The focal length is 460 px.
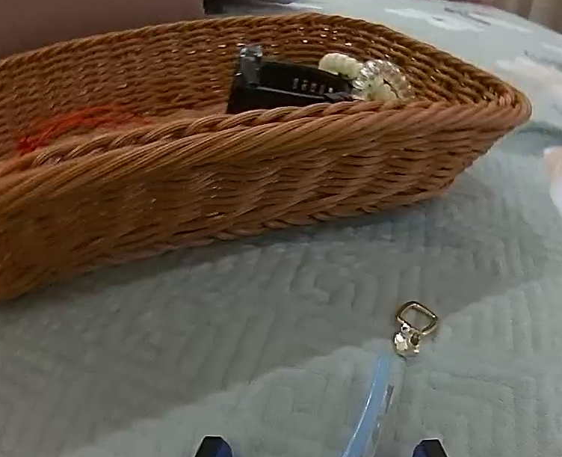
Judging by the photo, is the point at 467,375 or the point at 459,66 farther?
the point at 459,66

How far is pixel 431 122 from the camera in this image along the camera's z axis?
0.16 m

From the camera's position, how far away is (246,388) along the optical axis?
0.437 feet

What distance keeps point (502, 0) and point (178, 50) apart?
216.2cm

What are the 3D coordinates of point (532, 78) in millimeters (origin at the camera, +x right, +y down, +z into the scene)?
(302, -204, 497)

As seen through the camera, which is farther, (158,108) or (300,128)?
(158,108)

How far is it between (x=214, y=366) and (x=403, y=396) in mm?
60

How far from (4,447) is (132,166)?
93 millimetres

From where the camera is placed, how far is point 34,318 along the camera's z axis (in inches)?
6.07

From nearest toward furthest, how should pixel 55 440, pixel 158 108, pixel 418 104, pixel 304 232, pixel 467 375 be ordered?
pixel 55 440
pixel 467 375
pixel 418 104
pixel 304 232
pixel 158 108

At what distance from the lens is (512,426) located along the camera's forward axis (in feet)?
0.40

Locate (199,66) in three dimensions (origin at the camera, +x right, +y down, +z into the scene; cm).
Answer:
(-5.4, -10.7, 28.6)

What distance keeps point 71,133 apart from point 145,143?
6.39 inches

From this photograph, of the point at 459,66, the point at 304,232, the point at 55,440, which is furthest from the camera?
the point at 459,66

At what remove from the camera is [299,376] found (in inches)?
5.42

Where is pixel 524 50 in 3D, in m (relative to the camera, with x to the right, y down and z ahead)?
(0.402, -0.332, 0.683)

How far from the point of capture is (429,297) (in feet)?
0.56

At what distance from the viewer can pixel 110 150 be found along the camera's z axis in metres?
0.12

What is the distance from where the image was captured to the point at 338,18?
30.6cm

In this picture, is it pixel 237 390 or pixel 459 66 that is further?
pixel 459 66

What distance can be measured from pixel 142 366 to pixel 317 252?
0.273 ft

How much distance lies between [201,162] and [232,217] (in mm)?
49

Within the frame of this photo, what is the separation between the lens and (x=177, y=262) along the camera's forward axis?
179mm
